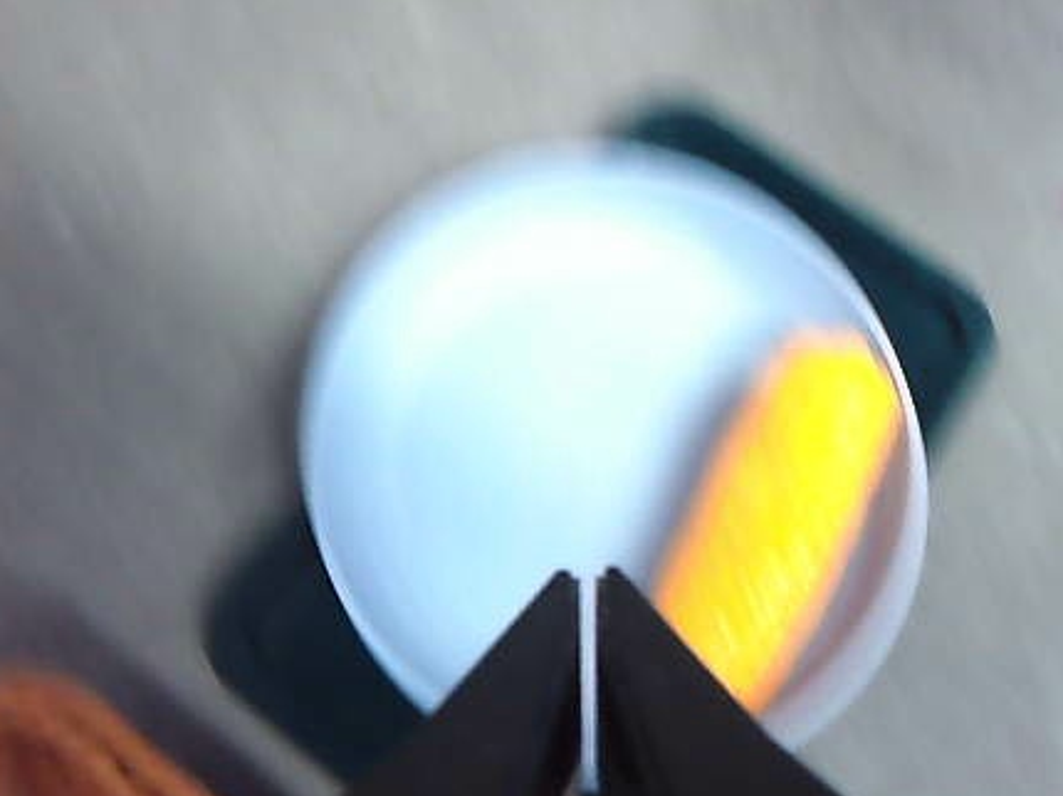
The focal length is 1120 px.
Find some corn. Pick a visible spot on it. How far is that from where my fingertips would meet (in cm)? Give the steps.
Where the fingertips would meet: pixel (599, 599), depth ≈ 12.3 cm
Corn: pixel (765, 540), depth ≈ 34.5 cm
Ahead = object depth - fingertip depth = 34.5 - 12.3 = 22.2 cm
Right of the fingertips ≈ 5.3 cm
Down from the fingertips ≈ 3.5 cm
Distance = √(ahead² + right² + down²) = √(22.2² + 5.3² + 3.5²) = 23.1 cm
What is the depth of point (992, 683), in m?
0.38
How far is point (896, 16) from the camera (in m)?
0.48
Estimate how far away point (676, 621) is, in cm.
34.2
